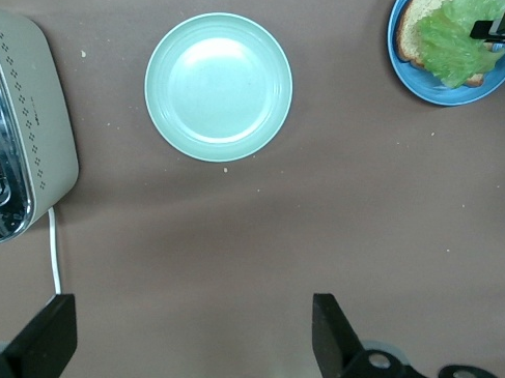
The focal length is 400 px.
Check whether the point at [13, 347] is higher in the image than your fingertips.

no

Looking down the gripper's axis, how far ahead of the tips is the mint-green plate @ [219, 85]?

40.7 cm

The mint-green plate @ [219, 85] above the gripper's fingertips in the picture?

yes

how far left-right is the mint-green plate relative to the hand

right: 0.7 cm

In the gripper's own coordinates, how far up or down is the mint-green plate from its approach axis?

up: 11.7 cm

